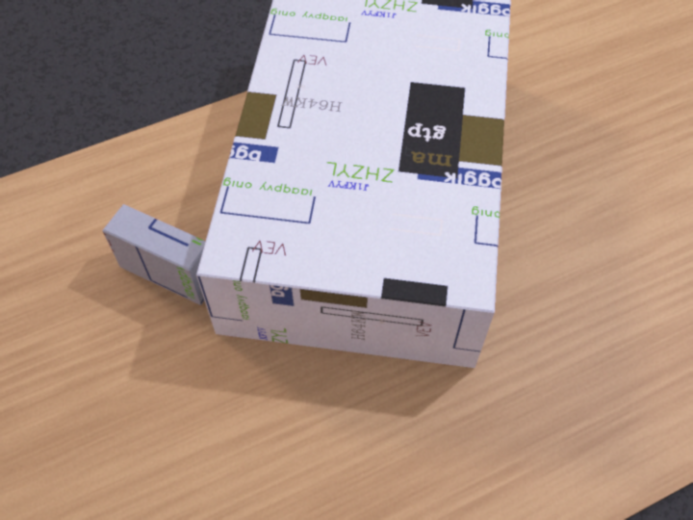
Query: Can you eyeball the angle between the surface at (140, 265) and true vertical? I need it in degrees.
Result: 0
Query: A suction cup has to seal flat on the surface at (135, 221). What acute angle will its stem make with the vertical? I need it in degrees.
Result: 0
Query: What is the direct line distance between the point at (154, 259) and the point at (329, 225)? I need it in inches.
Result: 3.7
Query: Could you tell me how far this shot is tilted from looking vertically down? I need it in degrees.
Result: 31
